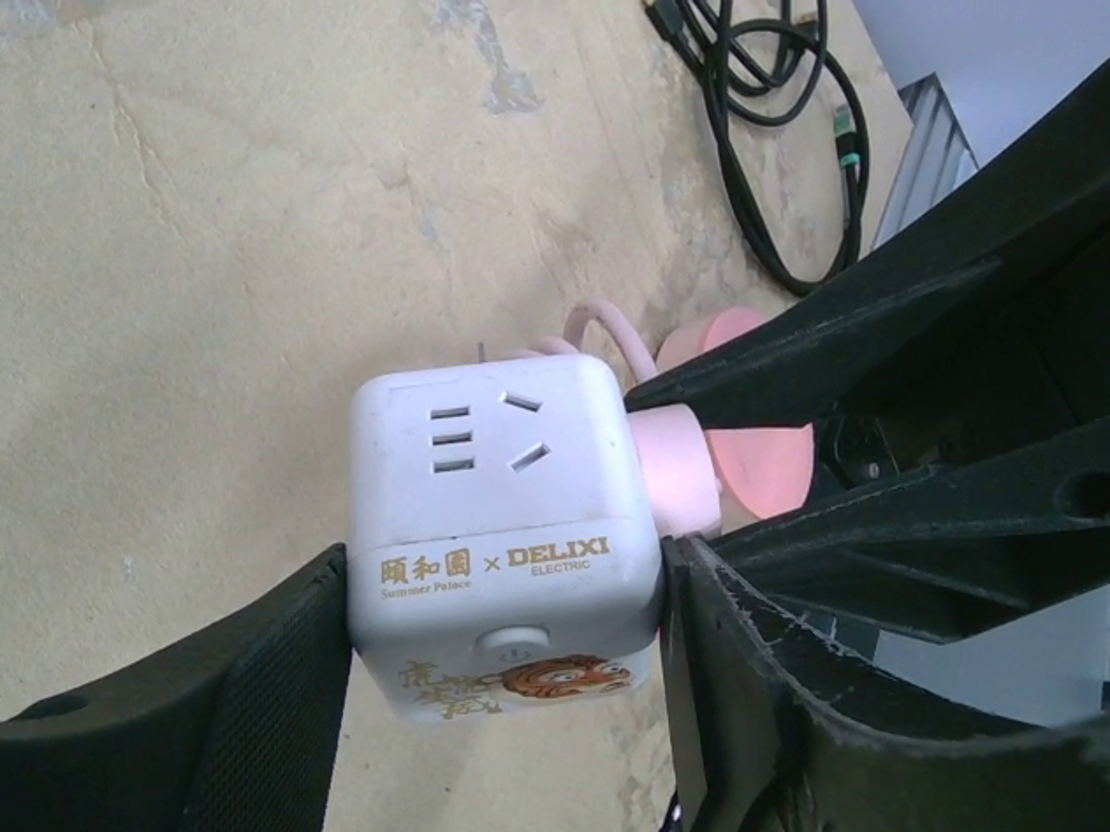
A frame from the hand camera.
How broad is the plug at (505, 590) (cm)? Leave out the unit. 5.4
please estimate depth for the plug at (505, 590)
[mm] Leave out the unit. 128
